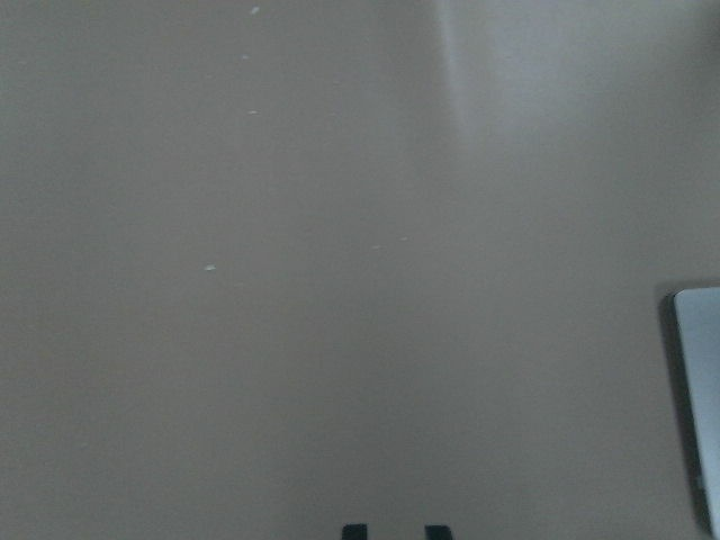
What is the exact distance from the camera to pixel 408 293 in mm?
406

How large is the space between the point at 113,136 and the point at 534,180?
32.8cm

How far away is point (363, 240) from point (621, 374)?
234 mm

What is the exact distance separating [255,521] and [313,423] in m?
0.080

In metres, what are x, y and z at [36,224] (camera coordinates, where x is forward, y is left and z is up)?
(0.381, 0.236, 0.035)

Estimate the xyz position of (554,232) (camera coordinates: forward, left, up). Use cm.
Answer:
(41.9, -15.6, 3.2)

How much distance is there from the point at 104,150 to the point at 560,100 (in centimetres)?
36.5

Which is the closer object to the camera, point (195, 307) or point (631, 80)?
point (195, 307)

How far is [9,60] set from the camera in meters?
0.383

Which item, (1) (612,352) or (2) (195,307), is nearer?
(2) (195,307)

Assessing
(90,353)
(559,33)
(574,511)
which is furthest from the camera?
(559,33)

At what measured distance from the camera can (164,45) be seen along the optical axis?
0.402 metres

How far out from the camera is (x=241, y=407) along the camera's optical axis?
391 mm

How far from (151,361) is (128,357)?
0.016 metres

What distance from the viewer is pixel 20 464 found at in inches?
14.41

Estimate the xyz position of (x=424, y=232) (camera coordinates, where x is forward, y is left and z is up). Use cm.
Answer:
(41.0, -5.1, 3.2)

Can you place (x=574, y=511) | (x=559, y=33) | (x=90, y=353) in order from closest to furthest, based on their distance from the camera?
(x=90, y=353) → (x=574, y=511) → (x=559, y=33)

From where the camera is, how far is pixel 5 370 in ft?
1.211

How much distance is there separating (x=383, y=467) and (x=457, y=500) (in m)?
0.064

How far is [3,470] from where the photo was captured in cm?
36.4

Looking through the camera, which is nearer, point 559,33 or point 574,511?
point 574,511

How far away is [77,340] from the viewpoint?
37.9cm

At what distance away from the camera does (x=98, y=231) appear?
387mm
